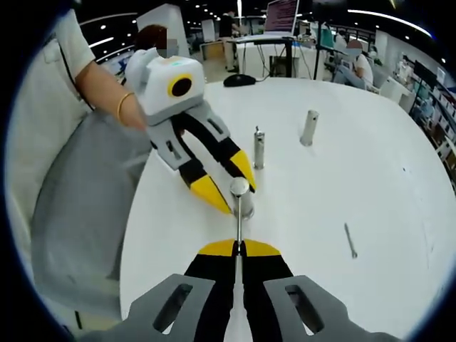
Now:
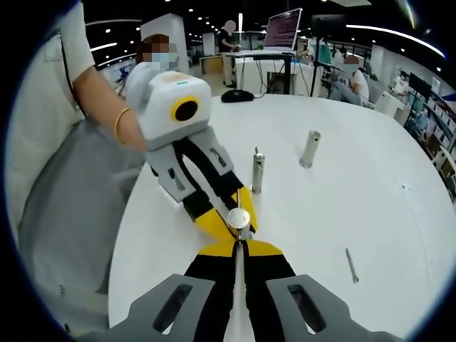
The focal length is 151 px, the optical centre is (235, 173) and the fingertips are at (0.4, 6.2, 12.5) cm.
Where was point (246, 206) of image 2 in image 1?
[246, 174]
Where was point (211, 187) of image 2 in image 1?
[211, 154]
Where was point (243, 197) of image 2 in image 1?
[241, 163]
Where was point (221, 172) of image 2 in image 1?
[219, 138]
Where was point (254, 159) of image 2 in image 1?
[255, 137]
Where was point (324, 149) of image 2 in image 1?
[324, 129]
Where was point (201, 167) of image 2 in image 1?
[201, 137]
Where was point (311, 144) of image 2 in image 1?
[310, 123]
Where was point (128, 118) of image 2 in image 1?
[129, 101]
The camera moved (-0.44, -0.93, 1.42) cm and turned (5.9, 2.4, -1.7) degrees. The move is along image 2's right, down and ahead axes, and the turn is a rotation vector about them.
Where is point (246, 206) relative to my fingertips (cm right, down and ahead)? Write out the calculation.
Match in image 1: (246, 174)
Lens distortion: too large to triangulate
Depth: about 15.1 cm
Right of the camera = (x - centre x) * depth / focal length = (246 - 235) * 15.1 / 151 = 1.1 cm
Down from the camera = (y - centre y) * depth / focal length = (206 - 173) * 15.1 / 151 = 3.3 cm
Offset = (right, down, depth) - fingertips = (1.1, 3.3, 15.1) - (0.4, 6.2, 12.5) = (0.7, -2.9, 2.6) cm
Between the fingers? no
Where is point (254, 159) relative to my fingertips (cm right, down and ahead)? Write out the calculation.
Match in image 1: (255, 137)
Lens distortion: small
With the camera's turn undone = (255, 137) rotated by (-5.9, -2.4, 1.7) degrees = (249, 154)
Parallax in x = 249 - 254 = -5 px, too small to triangulate
Depth: about 17.5 cm
Right of the camera = (x - centre x) * depth / focal length = (254 - 235) * 17.5 / 151 = 2.2 cm
Down from the camera = (y - centre y) * depth / focal length = (159 - 173) * 17.5 / 151 = -1.6 cm
Offset = (right, down, depth) - fingertips = (2.2, -1.6, 17.5) - (0.4, 6.2, 12.5) = (1.8, -7.8, 5.0) cm
Between the fingers? no
